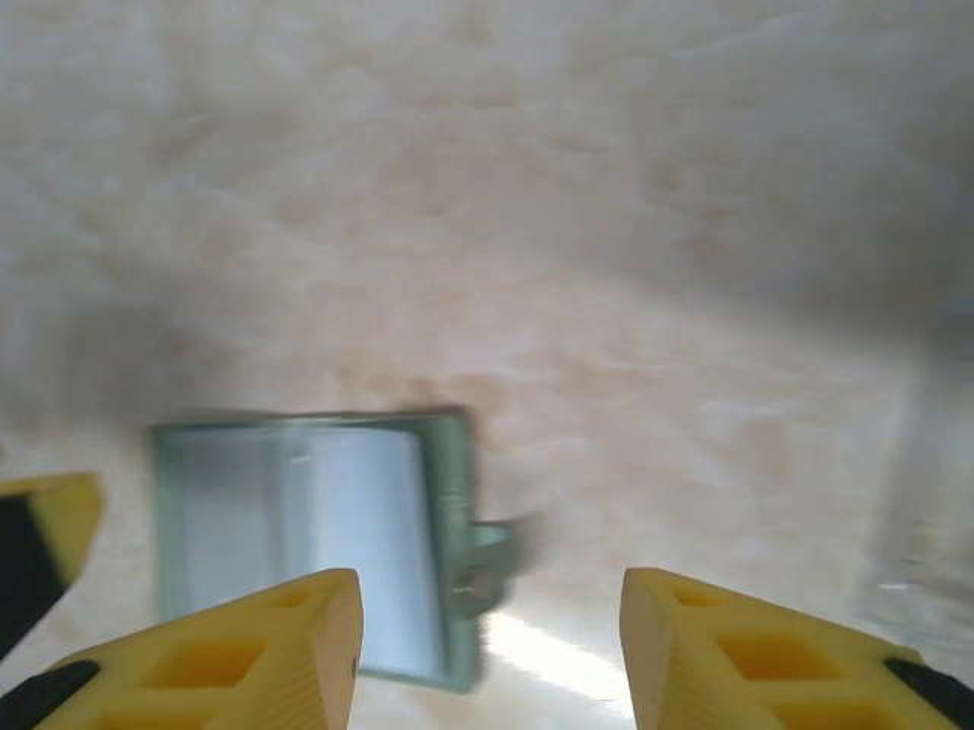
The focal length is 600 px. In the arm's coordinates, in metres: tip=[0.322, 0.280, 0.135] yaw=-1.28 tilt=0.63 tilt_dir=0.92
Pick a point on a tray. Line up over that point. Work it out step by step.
Tray: at (927, 502)
Going straight down, the gripper lands at: (628, 490)
Gap right in the image ≈ 0.088 m
Gap up in the image ≈ 0.001 m
Image right, in the arm's axes = (cos(yaw), sin(yaw)) = (cos(-1.28), sin(-1.28)) = (0.287, -0.958)
Image up, in the arm's axes = (-sin(yaw), cos(yaw)) = (0.958, 0.287)
Move = gap right · image right + gap up · image up = 0.088 · (0.287, -0.958) + 0.001 · (0.958, 0.287) = (0.026, -0.084) m
Goal = tip + move = (0.322, 0.280) + (0.026, -0.084) = (0.348, 0.196) m
Distance to move = √(0.026² + (-0.084)²) = 0.088 m
Already lined up (within 0.02 m)? 0.088 ≥ 0.02, so no
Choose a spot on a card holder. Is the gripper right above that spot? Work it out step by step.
Card holder: at (321, 548)
Going straight down, the gripper lands at: (628, 490)
Gap right in the image ≈ -0.122 m
Gap up in the image ≈ -0.029 m
Image right, in the arm's axes = (cos(yaw), sin(yaw)) = (cos(-1.28), sin(-1.28)) = (0.287, -0.958)
Image up, in the arm's axes = (-sin(yaw), cos(yaw)) = (0.958, 0.287)
Move = gap right · image right + gap up · image up = -0.122 · (0.287, -0.958) + (-0.029) · (0.958, 0.287) = (-0.063, 0.109) m
Goal = tip + move = (0.322, 0.280) + (-0.063, 0.109) = (0.259, 0.389) m
Distance to move = √((-0.063)² + 0.109²) = 0.126 m
Lined up (within 0.02 m)? 0.126 ≥ 0.02, so no
